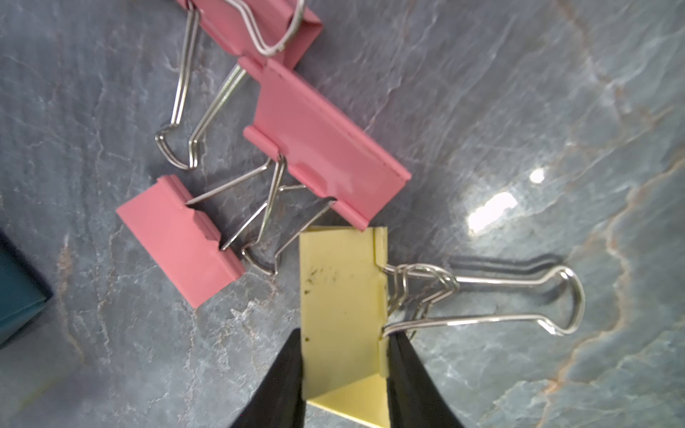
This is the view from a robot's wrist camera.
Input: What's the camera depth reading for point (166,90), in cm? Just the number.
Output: 9.8
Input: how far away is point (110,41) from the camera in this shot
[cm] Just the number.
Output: 9.7
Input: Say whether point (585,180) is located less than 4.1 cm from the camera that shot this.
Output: nope
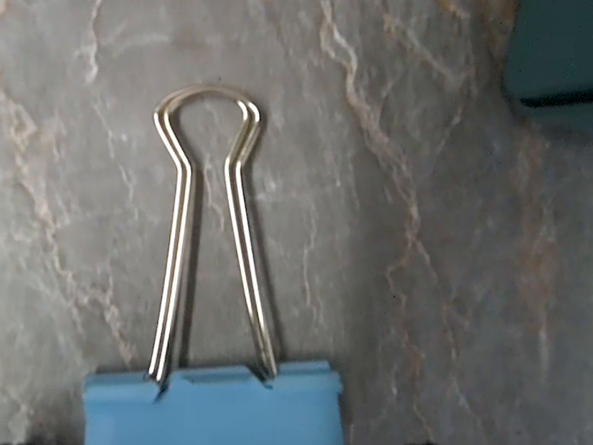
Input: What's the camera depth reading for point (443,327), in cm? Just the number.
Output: 11.9
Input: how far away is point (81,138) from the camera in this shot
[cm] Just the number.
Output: 9.1
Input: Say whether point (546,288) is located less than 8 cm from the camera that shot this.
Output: nope
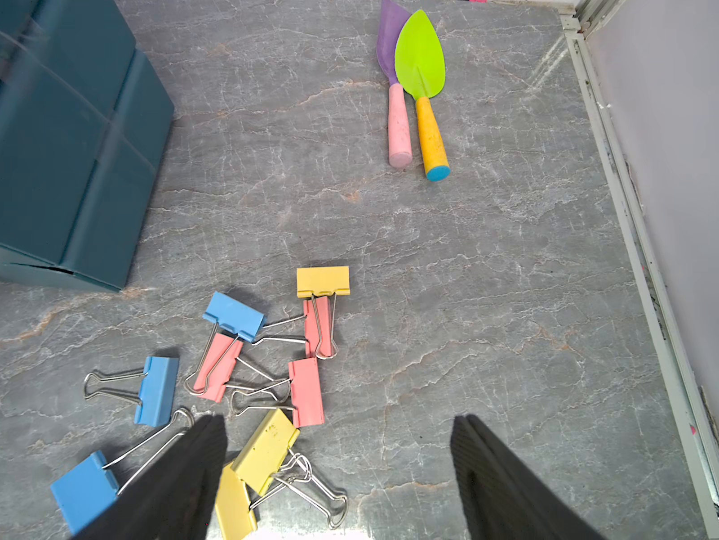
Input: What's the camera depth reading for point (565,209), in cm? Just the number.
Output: 37.3
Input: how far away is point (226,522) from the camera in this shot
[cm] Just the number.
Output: 22.8
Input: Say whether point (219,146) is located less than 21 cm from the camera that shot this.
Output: nope
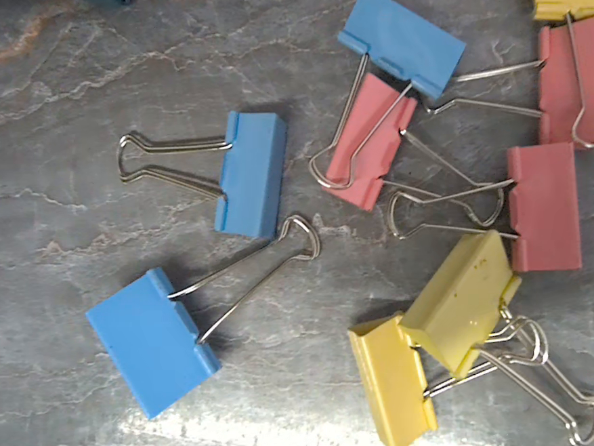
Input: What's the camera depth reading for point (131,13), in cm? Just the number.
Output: 23.5
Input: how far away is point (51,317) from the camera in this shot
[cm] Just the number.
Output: 23.8
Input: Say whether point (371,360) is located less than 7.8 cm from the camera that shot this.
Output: nope
